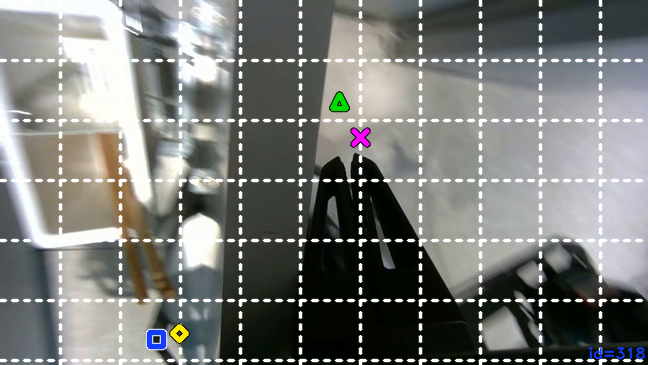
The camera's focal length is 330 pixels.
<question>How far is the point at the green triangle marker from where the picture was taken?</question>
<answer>79.6 cm</answer>
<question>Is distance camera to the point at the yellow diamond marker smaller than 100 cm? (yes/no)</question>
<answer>Yes</answer>
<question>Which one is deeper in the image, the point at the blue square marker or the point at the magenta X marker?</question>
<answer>The point at the magenta X marker</answer>
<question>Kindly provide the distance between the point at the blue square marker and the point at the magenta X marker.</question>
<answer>62.9 cm</answer>
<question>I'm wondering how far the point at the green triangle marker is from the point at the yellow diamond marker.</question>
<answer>61.1 cm</answer>
